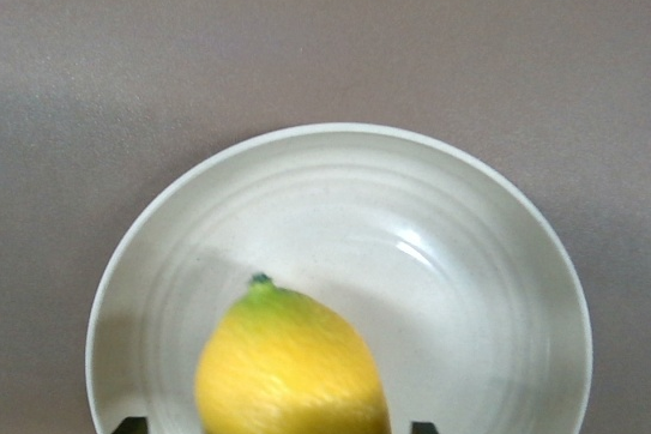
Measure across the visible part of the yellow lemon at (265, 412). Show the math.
Physical size ≈ 6.3 cm
Edge pixels: (202, 428), (381, 384)
Apparent size = √((381 - 202)² + (428 - 384)²) = 184 px
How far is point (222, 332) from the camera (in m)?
0.16
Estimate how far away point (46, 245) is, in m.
0.20
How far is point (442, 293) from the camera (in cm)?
19.1
